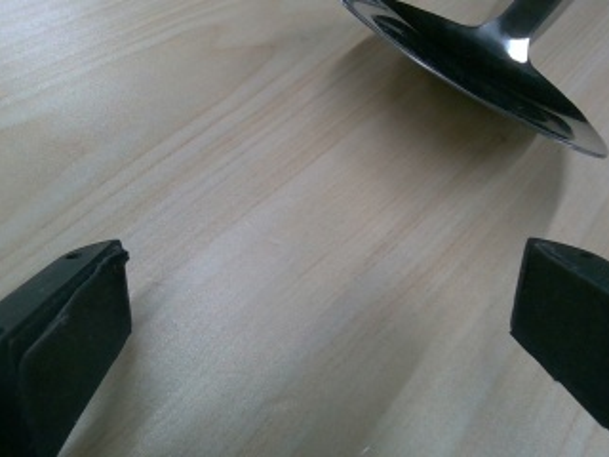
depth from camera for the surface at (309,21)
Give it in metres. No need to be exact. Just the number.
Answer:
0.18
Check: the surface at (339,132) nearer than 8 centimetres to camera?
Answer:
No
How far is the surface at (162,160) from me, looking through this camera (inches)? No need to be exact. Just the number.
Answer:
5
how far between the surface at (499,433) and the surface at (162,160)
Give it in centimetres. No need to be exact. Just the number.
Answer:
13
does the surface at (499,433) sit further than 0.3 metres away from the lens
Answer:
No
